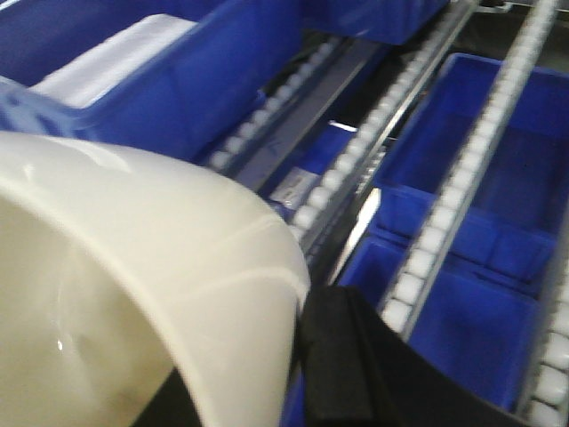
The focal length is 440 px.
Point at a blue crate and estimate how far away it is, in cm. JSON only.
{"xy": [388, 21], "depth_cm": 66.9}
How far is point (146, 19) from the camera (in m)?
0.768
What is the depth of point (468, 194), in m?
0.544
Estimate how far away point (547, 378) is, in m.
0.387
